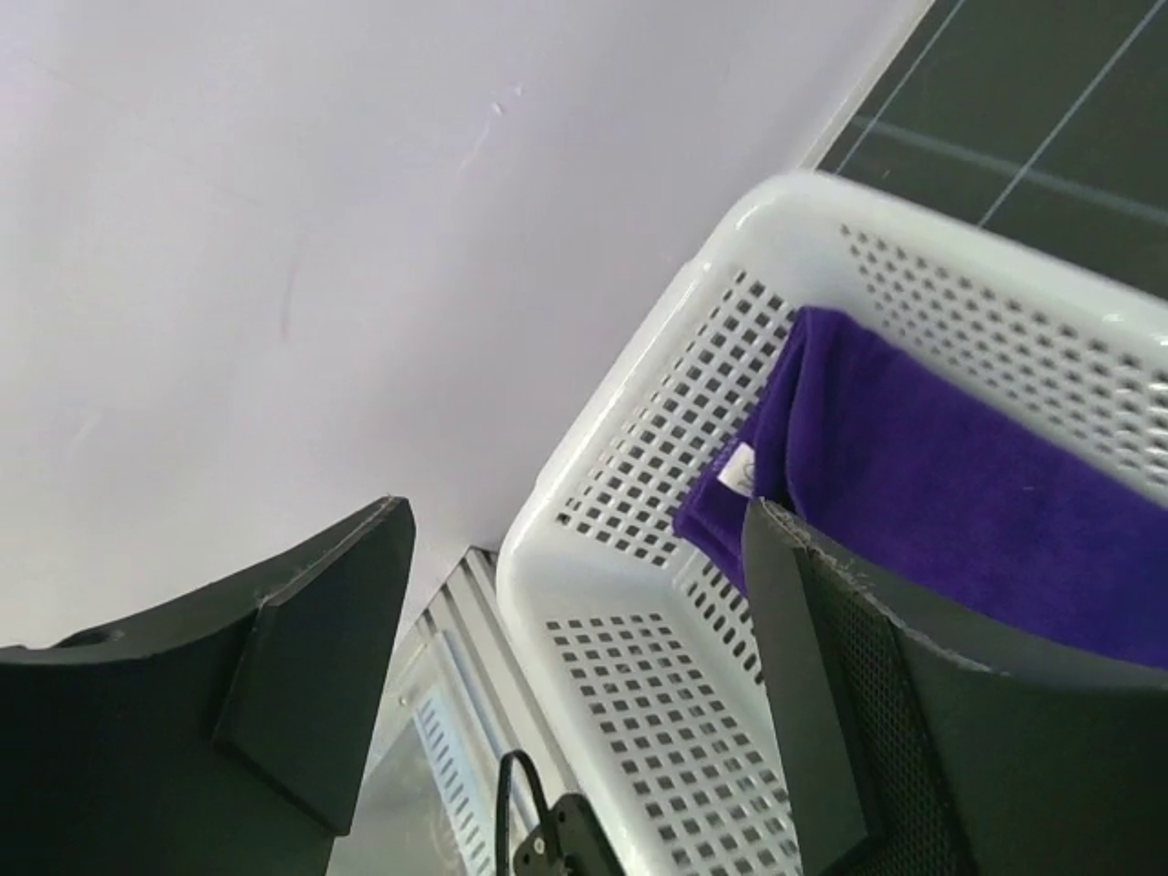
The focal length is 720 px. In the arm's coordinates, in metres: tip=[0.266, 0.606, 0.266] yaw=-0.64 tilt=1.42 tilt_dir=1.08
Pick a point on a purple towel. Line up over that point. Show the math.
Purple towel: pixel (922, 479)
Spot straight below the gripper: (981, 671)
Gap right in the picture ≈ 0.004 m
Gap up in the picture ≈ 0.079 m
Picture right, in the arm's axes = (cos(yaw), sin(yaw)) = (cos(-0.64), sin(-0.64)) = (0.802, -0.597)
Picture up, in the arm's axes = (-sin(yaw), cos(yaw)) = (0.597, 0.802)
Move = gap right · picture right + gap up · picture up = 0.004 · (0.802, -0.597) + 0.079 · (0.597, 0.802) = (0.050, 0.061) m
Goal = tip + move = (0.266, 0.606) + (0.050, 0.061) = (0.316, 0.667) m
Distance to move = √(0.050² + 0.061²) = 0.079 m
Lined up before the move (within 0.02 m)? 0.079 ≥ 0.02, so no
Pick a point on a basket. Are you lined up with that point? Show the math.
Basket: pixel (630, 630)
Spot straight below the gripper: (981, 671)
Gap right in the picture ≈ -0.158 m
Gap up in the picture ≈ 0.035 m
Picture right, in the arm's axes = (cos(yaw), sin(yaw)) = (cos(-0.64), sin(-0.64)) = (0.802, -0.597)
Picture up, in the arm's axes = (-sin(yaw), cos(yaw)) = (0.597, 0.802)
Move = gap right · picture right + gap up · picture up = -0.158 · (0.802, -0.597) + 0.035 · (0.597, 0.802) = (-0.106, 0.122) m
Goal = tip + move = (0.266, 0.606) + (-0.106, 0.122) = (0.160, 0.728) m
Distance to move = √((-0.106)² + 0.122²) = 0.162 m
Lined up (within 0.02 m)? 0.162 ≥ 0.02, so no
